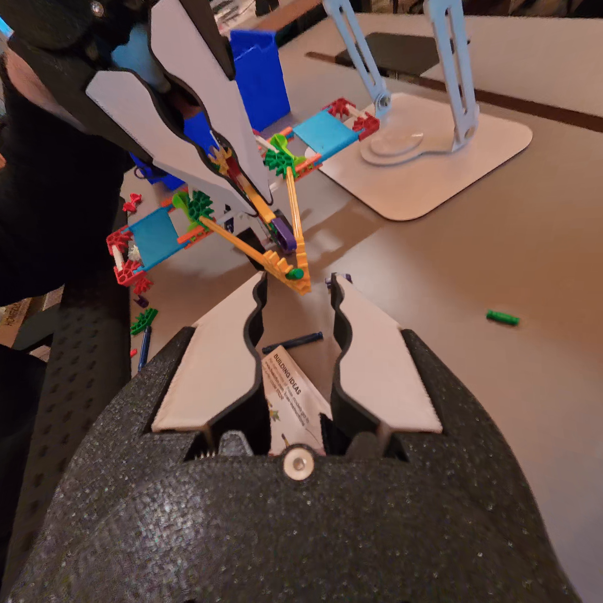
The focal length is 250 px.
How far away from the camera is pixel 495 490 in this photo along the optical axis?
0.051 m

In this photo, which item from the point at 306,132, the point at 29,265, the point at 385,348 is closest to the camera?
the point at 385,348

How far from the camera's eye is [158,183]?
19.57 inches

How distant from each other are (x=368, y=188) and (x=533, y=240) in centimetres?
15.9

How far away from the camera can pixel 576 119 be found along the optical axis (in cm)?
24.3

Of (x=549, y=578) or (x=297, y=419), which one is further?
(x=297, y=419)

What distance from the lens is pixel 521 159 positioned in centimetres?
24.1

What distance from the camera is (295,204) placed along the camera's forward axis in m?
0.187

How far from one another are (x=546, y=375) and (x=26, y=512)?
0.391 metres

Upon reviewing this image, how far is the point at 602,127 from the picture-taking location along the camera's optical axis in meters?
0.229

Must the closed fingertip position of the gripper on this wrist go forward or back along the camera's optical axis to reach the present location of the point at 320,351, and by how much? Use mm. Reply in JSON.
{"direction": "forward", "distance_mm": 58}

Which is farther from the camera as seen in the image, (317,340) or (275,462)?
(317,340)

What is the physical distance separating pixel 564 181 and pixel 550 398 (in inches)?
7.42

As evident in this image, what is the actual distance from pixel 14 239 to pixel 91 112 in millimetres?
258

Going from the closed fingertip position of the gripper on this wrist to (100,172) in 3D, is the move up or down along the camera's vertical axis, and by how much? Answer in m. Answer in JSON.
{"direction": "up", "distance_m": 0.121}

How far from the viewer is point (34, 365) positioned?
33.9cm

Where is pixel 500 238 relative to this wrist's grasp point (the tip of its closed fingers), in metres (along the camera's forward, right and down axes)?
(0.055, 0.163, -0.037)

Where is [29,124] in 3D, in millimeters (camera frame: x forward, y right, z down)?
(210, -226, -147)

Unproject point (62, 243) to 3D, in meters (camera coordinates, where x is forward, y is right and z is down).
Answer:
(0.305, -0.288, -0.070)

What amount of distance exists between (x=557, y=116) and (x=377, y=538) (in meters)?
0.391

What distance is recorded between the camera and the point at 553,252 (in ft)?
0.619

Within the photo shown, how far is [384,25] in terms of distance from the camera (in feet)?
1.719

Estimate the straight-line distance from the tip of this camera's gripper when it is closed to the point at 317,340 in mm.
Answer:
81

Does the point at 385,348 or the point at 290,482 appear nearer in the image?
the point at 290,482

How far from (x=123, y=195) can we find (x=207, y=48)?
519mm

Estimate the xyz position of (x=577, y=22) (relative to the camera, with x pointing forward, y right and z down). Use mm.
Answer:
(317, 345, -349)

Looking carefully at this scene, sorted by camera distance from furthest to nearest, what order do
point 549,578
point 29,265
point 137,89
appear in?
point 29,265, point 137,89, point 549,578
